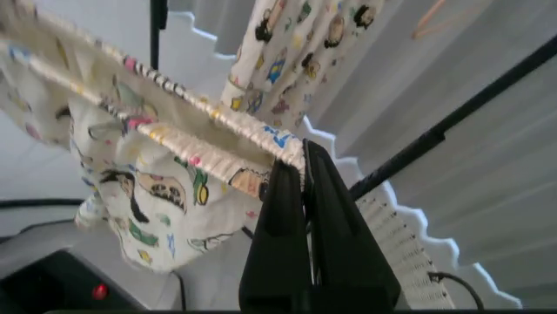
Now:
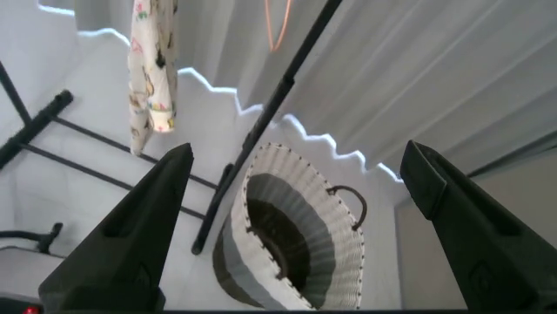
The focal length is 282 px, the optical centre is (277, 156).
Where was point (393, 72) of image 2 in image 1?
[531, 162]
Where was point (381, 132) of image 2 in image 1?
[492, 226]
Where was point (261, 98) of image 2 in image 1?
[359, 152]
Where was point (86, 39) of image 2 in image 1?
[220, 61]
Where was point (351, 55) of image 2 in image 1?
[480, 130]
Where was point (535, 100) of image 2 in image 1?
out of view
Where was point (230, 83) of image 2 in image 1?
[331, 129]
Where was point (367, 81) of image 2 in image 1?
[492, 164]
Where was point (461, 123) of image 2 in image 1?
out of view
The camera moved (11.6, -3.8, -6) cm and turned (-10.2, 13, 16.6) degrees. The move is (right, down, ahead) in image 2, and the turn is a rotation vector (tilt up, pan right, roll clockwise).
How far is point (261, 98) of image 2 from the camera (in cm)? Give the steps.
Same point in image 1: (359, 152)
Lens distortion: small
Corrected for the turn = (359, 152) rotated by (10.2, -13, -16.6) degrees = (283, 89)
Parallax in x = 283 - 261 = 22 px
Pixels from centre = 283 - 277 = 6 px
Depth = (focal length * move right - pixels from centre * move ahead) / parallax = (282 * 11.6 - 6 * (-6)) / 22 = (3271.2 - (-36)) / 22 = 3307.2 / 22 = 150.3 cm
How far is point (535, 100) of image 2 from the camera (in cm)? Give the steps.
Same point in image 1: out of view, so can't triangulate
Estimated depth ≈ 114.7 cm
